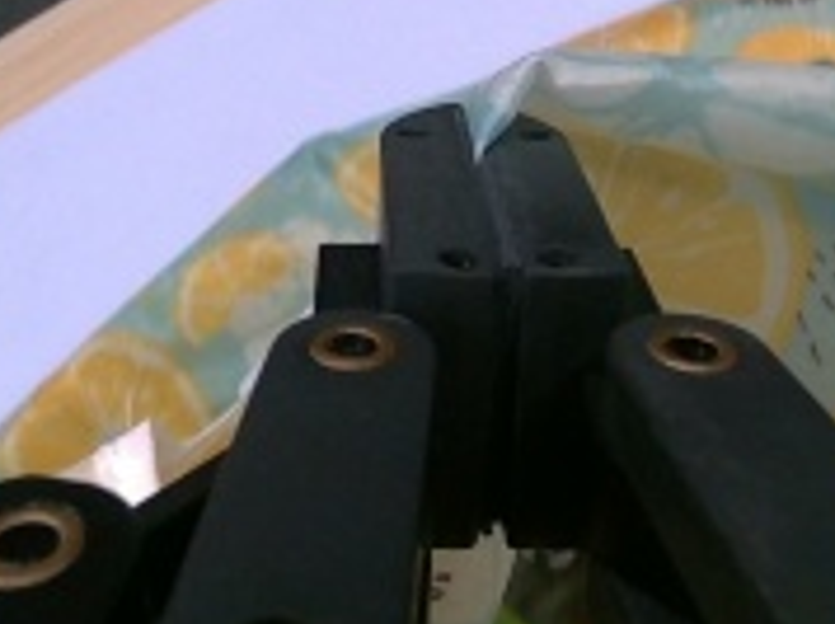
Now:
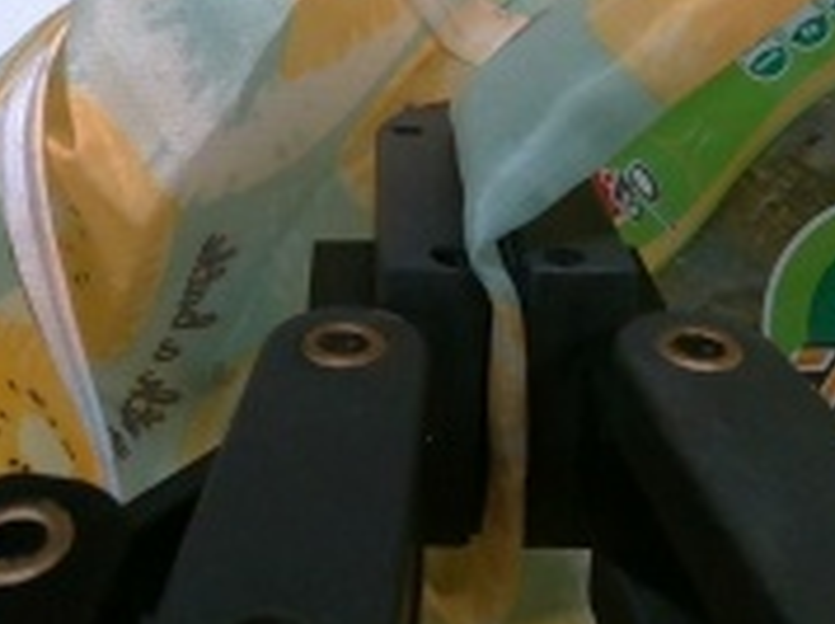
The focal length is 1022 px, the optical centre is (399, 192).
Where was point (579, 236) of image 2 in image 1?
on the gripper
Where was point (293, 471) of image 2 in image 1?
on the gripper
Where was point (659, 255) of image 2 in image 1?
hidden
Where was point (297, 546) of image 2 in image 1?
on the gripper
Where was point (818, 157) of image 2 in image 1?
hidden
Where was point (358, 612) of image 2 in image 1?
on the gripper
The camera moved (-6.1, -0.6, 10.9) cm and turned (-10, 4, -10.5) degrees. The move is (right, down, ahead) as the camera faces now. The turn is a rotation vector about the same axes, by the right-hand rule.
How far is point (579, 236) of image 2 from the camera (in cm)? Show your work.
In image 1: it moves with the camera, so can't triangulate
Depth ≈ 8.8 cm
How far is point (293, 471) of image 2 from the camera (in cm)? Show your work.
In image 1: it moves with the camera, so can't triangulate
Depth ≈ 6.2 cm
